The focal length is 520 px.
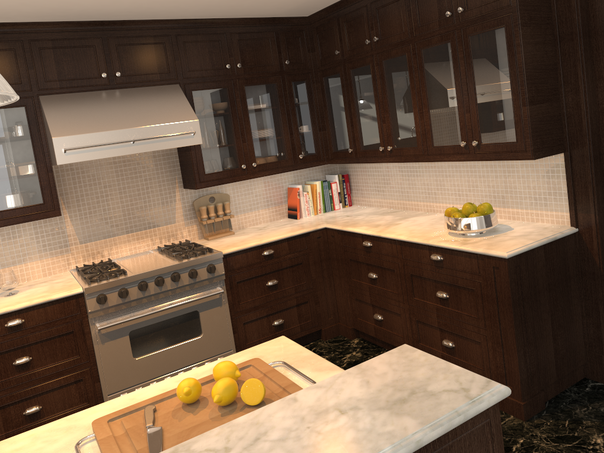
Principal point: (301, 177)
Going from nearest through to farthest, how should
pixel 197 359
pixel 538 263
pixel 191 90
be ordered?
1. pixel 538 263
2. pixel 197 359
3. pixel 191 90

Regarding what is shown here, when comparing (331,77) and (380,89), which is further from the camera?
(331,77)

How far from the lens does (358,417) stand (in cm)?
106

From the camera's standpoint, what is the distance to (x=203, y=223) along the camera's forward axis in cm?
409

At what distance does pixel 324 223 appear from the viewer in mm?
4117

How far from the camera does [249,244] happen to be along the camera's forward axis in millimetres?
3772

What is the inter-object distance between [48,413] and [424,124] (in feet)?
9.64

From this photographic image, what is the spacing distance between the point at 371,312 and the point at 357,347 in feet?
1.04

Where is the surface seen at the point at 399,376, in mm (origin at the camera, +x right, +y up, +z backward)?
(224, -460, -1201)

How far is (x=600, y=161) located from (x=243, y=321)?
2.52 metres

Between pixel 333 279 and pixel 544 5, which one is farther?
pixel 333 279

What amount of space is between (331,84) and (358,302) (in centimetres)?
175

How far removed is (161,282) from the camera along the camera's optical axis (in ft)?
11.0

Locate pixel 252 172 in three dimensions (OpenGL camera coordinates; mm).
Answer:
(-395, 38, -4126)

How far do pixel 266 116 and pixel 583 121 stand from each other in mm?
2280

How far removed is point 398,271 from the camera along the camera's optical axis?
11.3 feet

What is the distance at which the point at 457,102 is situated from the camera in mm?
3169

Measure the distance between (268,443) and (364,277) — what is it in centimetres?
285

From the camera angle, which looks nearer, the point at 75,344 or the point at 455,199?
the point at 75,344

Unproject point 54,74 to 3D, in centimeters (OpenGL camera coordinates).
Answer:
(-162, 67, -340)

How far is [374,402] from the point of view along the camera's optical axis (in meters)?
1.11

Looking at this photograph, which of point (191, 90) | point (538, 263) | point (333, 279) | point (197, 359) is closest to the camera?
point (538, 263)

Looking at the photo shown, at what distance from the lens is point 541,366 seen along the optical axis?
9.29 ft
